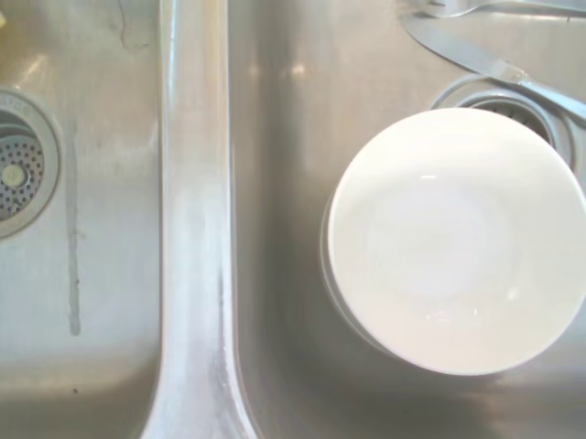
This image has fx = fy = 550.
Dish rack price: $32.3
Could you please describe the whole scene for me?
This is a view down into a stainless steel double sink with a divider between the basins. Round white dishware sits in the right basin, with metal cutlery near the top right corner. The left basin is mostly empty, with a drain at its left edge and a few small marks.
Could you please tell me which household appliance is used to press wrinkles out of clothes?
An iron
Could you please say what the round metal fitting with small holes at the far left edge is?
A drain strainer
Which has the lower depth value, the surface at (x=526, y=239) or the surface at (x=135, y=185)?
the surface at (x=526, y=239)
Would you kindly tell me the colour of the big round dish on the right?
White
Which of the two, the surface at (x=324, y=142) or the white bowl at (x=456, y=240), is further from the camera?
the surface at (x=324, y=142)
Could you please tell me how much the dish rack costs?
The dish rack costs $32.3.
